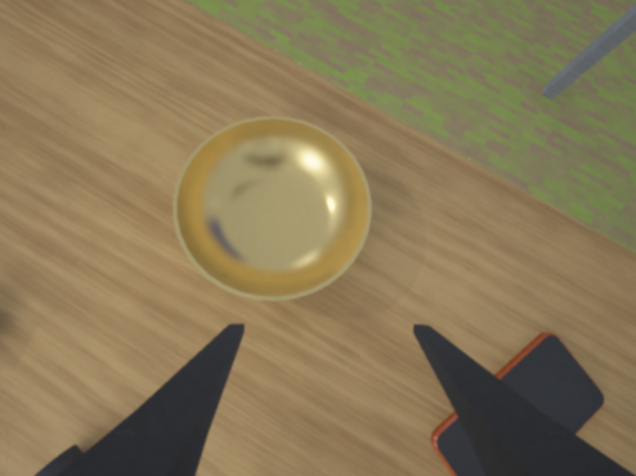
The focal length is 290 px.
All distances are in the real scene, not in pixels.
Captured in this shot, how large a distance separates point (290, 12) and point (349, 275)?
5.423ft

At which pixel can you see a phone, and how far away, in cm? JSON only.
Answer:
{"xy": [538, 384], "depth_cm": 25.2}

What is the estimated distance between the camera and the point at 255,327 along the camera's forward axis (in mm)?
247

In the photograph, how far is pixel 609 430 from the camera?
0.256 meters

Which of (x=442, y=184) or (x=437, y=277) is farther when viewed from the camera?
(x=442, y=184)

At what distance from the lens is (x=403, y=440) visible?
23.7 centimetres

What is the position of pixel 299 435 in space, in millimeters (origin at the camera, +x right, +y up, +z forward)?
(-15, -158, 230)

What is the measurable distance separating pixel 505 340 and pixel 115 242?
0.362 meters

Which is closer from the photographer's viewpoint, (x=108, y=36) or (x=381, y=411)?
(x=381, y=411)

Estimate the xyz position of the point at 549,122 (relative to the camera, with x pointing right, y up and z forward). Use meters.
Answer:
(1.120, 0.557, 1.430)

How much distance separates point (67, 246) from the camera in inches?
9.78

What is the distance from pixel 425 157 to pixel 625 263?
0.752 ft

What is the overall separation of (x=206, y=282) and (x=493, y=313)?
10.42 inches

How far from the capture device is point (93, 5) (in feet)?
1.035

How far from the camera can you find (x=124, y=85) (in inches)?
11.59

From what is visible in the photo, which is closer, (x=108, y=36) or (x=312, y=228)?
(x=312, y=228)

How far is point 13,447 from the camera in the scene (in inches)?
8.20

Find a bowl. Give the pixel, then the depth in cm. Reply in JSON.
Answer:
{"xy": [272, 209], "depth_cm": 27.2}

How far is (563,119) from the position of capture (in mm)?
1445
